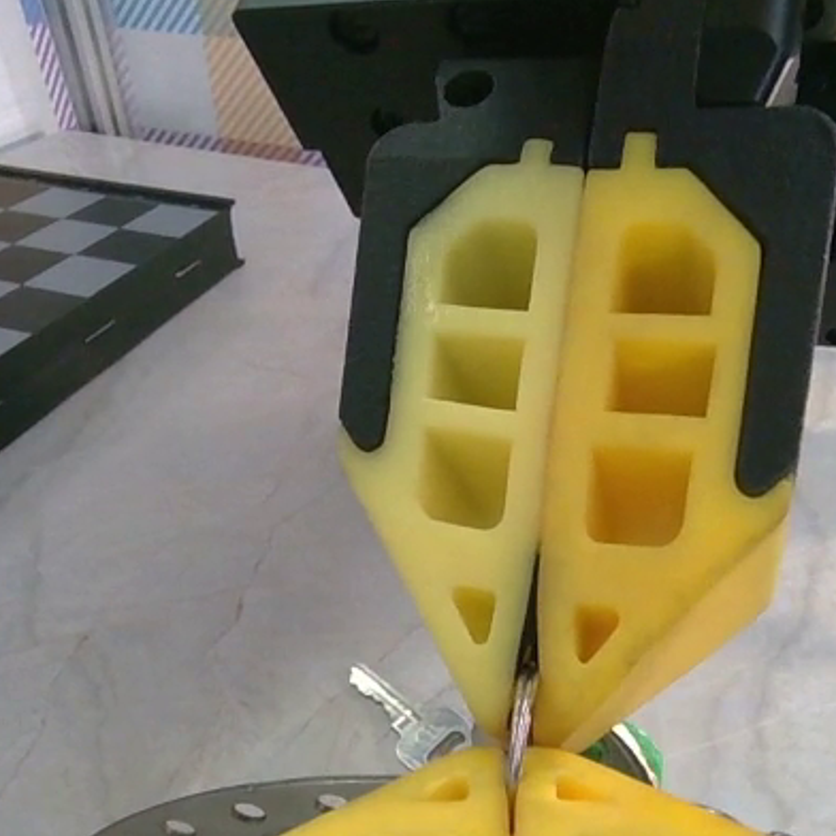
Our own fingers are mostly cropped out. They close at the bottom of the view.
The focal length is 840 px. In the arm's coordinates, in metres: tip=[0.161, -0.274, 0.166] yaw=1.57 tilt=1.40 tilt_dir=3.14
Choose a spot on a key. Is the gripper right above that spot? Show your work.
Key: pixel (429, 732)
Where the gripper would land: (513, 797)
Error right in the image ≈ -0.023 m
Error up in the image ≈ 0.118 m
Image right, in the arm's axes = (cos(yaw), sin(yaw)) = (cos(1.57), sin(1.57)) = (0.001, 1.000)
Image up, in the arm's axes = (-sin(yaw), cos(yaw)) = (-1.000, 0.001)
Move = error right * image right + error up * image up = -0.023 * (0.001, 1.000) + 0.118 * (-1.000, 0.001) = (-0.118, -0.023) m
Target = tip + move = (0.161, -0.274) + (-0.118, -0.023) = (0.043, -0.297) m
Distance to move = sqrt((-0.118)^2 + (-0.023)^2) = 0.120 m
Lined up (within 0.02 m)? 0.120 >= 0.02, so no
